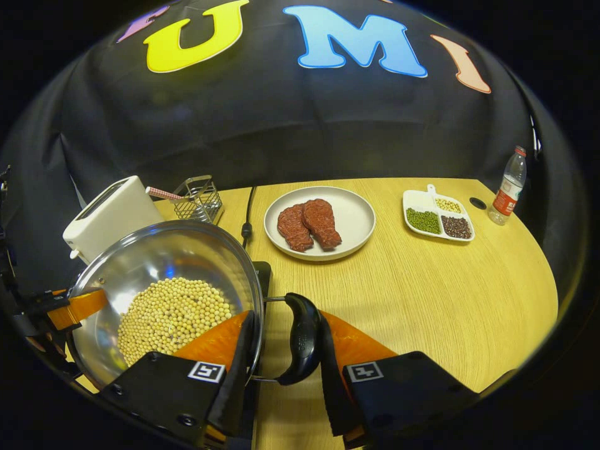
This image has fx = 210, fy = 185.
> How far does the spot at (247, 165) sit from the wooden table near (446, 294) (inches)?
About 22.0 inches apart.
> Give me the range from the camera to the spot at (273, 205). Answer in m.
It's 0.392 meters away.
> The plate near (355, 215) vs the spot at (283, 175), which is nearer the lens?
the plate near (355, 215)
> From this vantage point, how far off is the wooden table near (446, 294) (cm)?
Looks like 22.7 centimeters.
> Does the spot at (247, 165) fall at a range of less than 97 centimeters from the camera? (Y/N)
Y
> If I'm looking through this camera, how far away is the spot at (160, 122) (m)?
0.399 meters or so.
